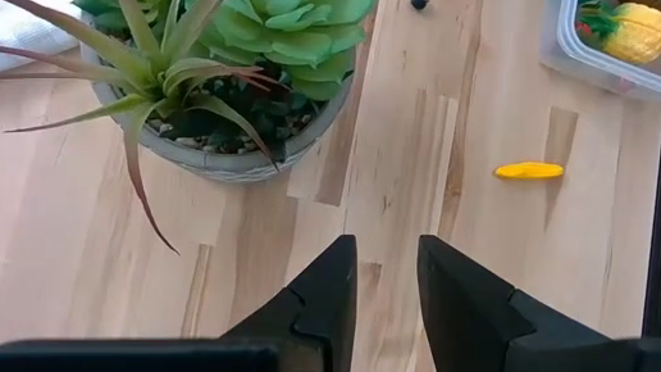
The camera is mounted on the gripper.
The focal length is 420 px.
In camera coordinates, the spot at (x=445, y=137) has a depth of 14 inches.
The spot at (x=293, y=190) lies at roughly 13 inches from the camera.
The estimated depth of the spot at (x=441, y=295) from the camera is 3 inches.
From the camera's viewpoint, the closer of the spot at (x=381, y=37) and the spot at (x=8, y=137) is the spot at (x=8, y=137).
